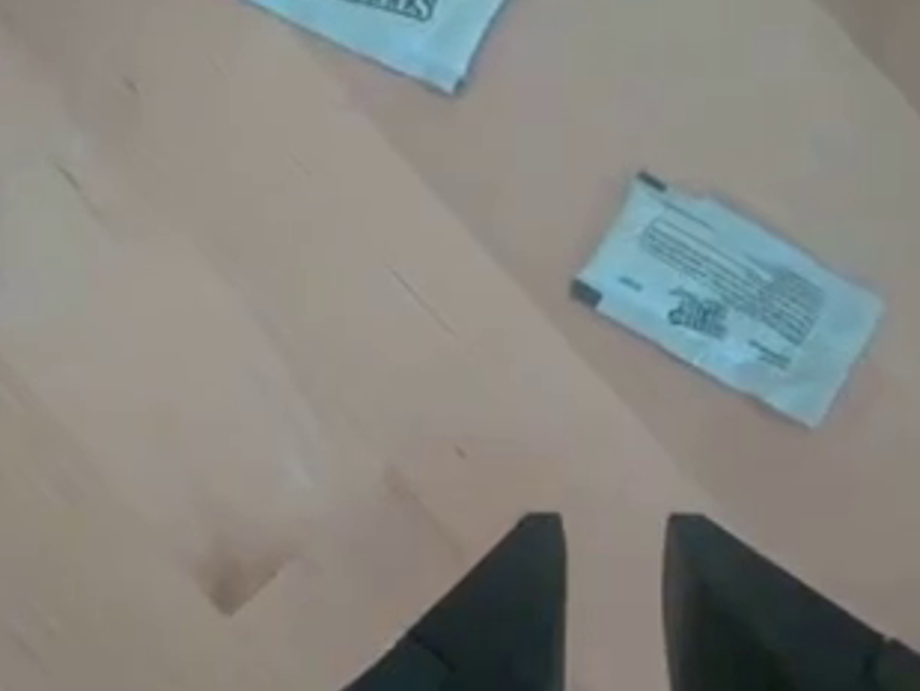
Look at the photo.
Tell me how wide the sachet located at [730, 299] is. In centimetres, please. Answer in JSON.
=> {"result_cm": 3.5}
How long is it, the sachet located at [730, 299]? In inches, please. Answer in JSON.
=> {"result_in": 2.4}
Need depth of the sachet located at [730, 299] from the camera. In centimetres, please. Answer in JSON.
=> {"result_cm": 21.1}
